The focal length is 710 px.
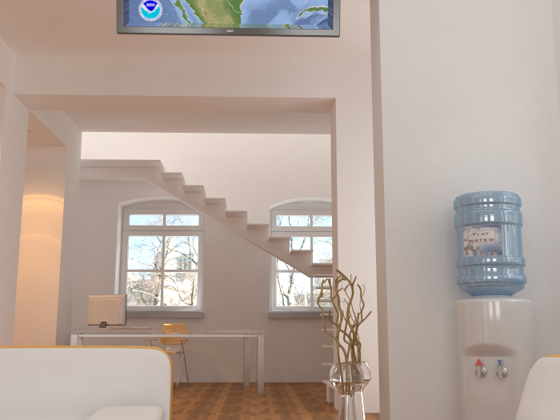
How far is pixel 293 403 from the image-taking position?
730 cm

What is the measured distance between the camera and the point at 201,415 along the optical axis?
6252 mm

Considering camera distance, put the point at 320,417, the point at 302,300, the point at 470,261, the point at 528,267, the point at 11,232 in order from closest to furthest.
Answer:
the point at 470,261 → the point at 528,267 → the point at 320,417 → the point at 11,232 → the point at 302,300

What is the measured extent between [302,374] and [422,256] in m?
6.50

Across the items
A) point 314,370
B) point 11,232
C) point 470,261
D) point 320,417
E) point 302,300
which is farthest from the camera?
point 302,300

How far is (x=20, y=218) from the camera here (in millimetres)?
7140

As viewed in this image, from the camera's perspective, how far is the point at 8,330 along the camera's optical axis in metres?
6.84

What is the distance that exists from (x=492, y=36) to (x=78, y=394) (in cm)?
329

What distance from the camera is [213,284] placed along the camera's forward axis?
1056 cm

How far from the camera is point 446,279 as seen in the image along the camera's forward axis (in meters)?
4.25

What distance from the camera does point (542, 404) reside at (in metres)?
2.18

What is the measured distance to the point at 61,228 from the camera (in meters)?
8.70

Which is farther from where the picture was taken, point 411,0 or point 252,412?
point 252,412

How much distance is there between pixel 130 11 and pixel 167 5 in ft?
0.77

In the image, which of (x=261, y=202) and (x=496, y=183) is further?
(x=261, y=202)

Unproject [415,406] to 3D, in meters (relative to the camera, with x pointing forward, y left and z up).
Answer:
(4.12, -0.78, -1.13)

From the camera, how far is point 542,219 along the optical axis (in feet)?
14.2

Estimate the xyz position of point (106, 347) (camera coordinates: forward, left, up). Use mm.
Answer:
(3061, 745, -592)

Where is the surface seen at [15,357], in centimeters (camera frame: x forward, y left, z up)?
(298, 111, -62)

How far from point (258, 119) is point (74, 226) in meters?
2.78

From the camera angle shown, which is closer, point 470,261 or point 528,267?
point 470,261

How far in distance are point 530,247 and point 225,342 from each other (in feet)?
22.2

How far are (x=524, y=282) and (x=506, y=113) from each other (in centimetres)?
115
